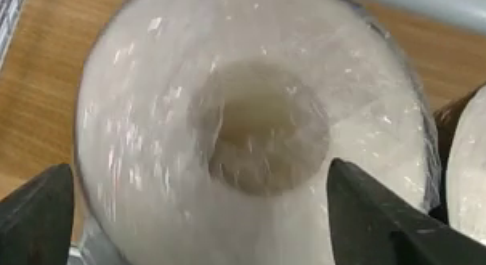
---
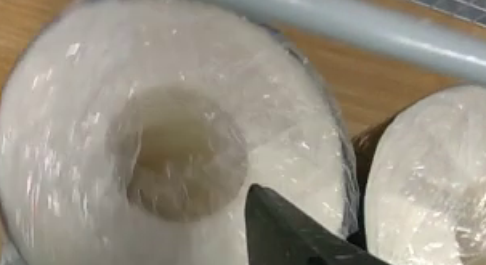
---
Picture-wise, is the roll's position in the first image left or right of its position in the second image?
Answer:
right
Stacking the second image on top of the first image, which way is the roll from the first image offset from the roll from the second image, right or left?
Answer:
right
